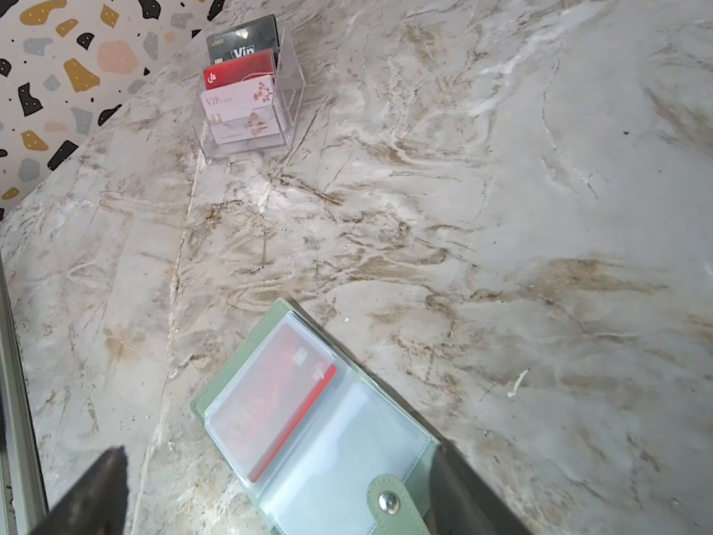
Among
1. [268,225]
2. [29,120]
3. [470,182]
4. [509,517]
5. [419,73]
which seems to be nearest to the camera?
[509,517]

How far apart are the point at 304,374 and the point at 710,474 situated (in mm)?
201

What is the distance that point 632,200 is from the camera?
0.30 m

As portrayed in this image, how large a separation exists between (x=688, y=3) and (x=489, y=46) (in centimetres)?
13.4

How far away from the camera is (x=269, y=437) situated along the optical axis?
27.5cm

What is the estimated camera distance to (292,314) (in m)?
0.31

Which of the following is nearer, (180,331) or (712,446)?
(712,446)

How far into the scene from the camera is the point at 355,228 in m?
0.34

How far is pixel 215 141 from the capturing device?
0.44m

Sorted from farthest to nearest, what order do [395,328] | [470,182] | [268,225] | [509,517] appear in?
[268,225], [470,182], [395,328], [509,517]

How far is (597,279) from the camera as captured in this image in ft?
0.92

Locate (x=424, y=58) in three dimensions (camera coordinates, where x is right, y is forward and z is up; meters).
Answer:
(0.063, 0.411, 0.190)

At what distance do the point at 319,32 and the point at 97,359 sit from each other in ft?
1.38

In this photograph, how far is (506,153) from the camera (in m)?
0.34

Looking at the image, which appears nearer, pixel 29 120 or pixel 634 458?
pixel 634 458

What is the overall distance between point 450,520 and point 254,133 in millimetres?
397

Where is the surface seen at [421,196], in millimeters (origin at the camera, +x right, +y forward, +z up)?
(48, 341, 53)

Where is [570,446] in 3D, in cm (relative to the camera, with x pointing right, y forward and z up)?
(10.5, 24.7, -8.4)

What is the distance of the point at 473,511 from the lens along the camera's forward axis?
0.269ft

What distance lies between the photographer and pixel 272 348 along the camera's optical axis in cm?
30.3

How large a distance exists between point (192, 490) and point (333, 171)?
0.854 feet

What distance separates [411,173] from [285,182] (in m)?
0.12

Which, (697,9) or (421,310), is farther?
(697,9)
